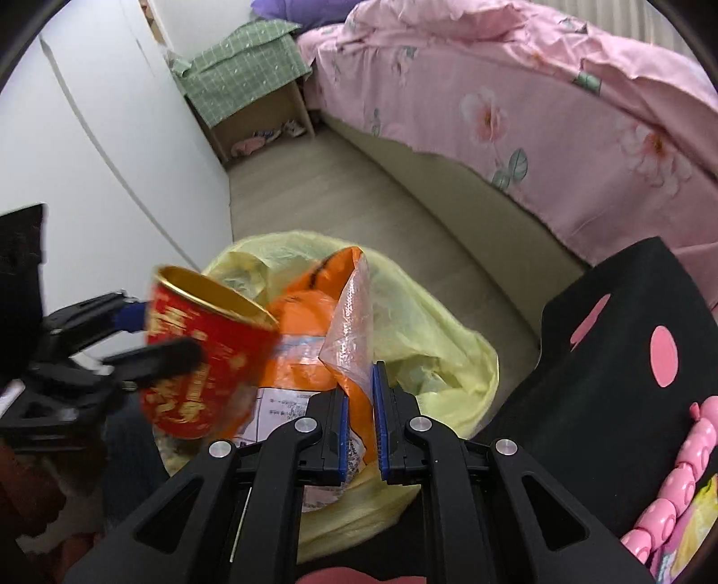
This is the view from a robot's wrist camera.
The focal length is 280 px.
Distance (the yellow trash bag @ column 431, row 333, the spot at column 566, row 360):
9.3 centimetres.
measured distance the pink-covered bed @ column 539, row 112 to the orange wrapper @ column 314, row 324:
43.1 centimetres.
excess range of the pink-covered bed @ column 539, row 112 relative to the orange wrapper @ column 314, row 324:
12.7 centimetres.
estimated depth of the spot at column 426, row 95:
49.7 centimetres.
